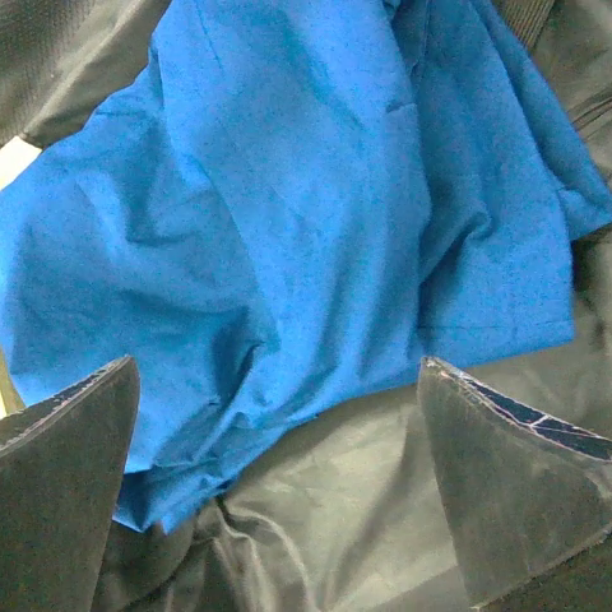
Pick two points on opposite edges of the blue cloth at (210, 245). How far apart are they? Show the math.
Actual span ≈ 30.4 cm
Opposite edges: (1, 345), (546, 87)
Apparent span = √((546 − 1)² + (345 − 87)²) = 603 px
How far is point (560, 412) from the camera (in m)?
0.24
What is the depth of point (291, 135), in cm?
22.4
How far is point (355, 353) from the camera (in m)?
0.21
